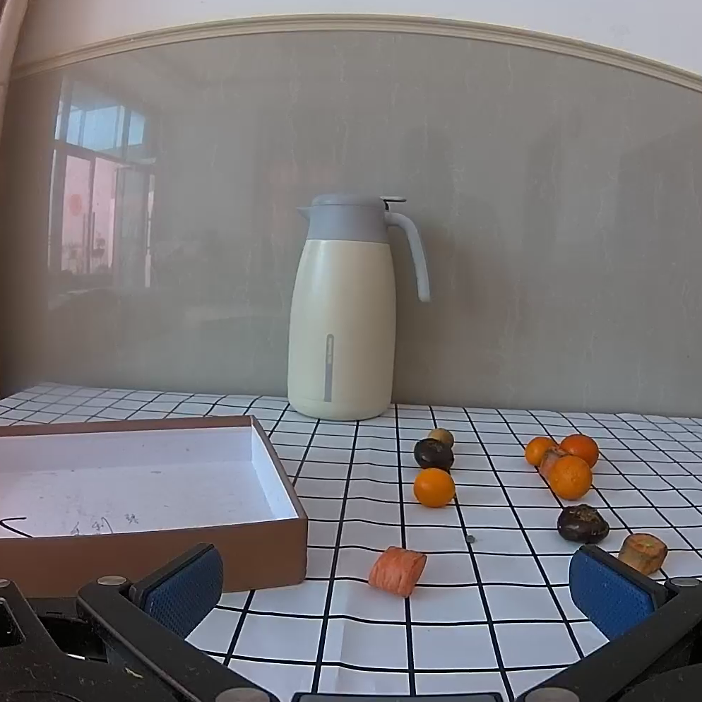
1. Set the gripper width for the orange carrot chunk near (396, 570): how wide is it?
28 millimeters
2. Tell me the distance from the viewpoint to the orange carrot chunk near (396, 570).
308 millimeters
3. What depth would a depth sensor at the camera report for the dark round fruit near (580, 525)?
383 millimeters
